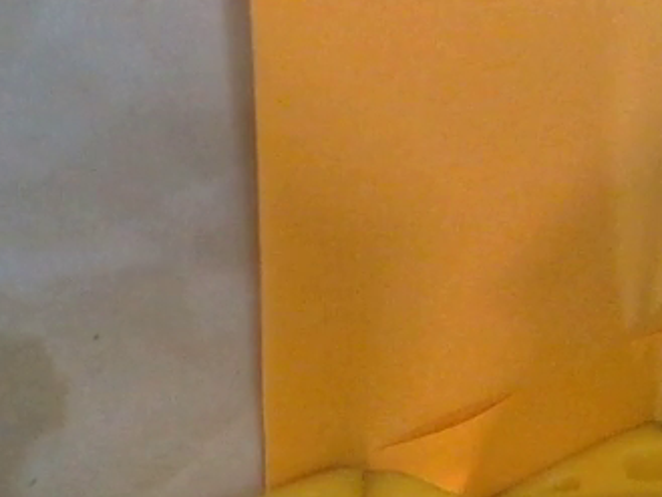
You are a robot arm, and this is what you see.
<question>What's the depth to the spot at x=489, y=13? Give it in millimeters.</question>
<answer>Approx. 82 mm</answer>
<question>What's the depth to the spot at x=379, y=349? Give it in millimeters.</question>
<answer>Approx. 89 mm</answer>
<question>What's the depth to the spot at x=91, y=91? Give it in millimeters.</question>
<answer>Approx. 64 mm</answer>
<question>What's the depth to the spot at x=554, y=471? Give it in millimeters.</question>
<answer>Approx. 112 mm</answer>
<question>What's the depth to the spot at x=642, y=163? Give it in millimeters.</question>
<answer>Approx. 103 mm</answer>
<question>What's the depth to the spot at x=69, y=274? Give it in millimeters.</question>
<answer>Approx. 69 mm</answer>
